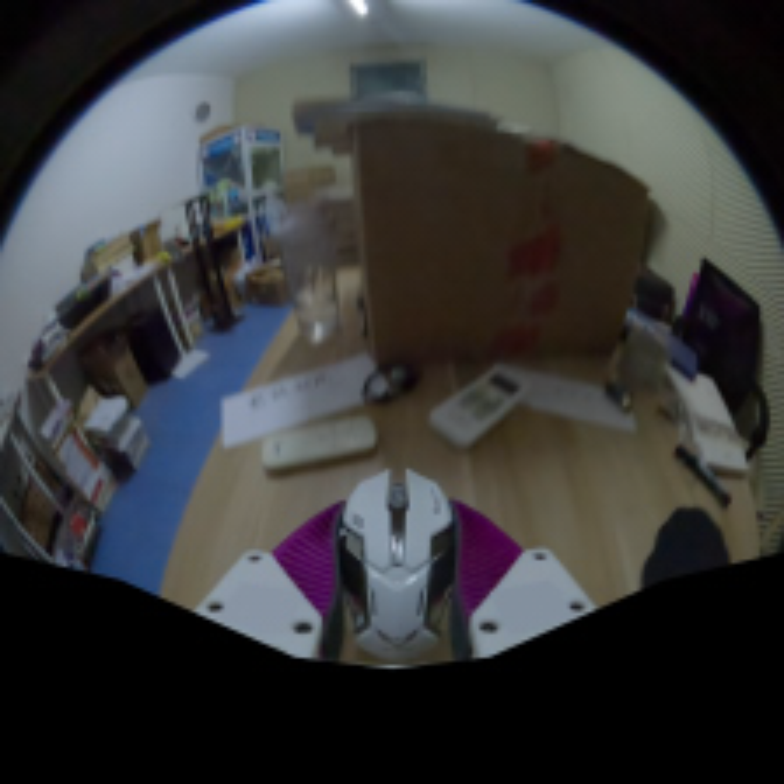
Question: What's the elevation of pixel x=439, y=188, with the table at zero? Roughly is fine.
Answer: Its height is 232 mm.

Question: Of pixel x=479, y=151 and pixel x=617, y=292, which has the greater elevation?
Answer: It's pixel x=479, y=151.

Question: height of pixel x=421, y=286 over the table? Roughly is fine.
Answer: It's 117 mm up.

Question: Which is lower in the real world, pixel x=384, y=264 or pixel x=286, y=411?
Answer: It's pixel x=286, y=411.

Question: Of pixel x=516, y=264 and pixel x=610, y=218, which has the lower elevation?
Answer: Pixel x=516, y=264 is lower.

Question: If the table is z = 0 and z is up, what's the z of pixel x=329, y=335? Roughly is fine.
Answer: Its height is 0 mm.

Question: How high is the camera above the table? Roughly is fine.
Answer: It's 245 mm up.

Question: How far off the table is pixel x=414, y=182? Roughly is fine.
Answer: It's 239 mm up.

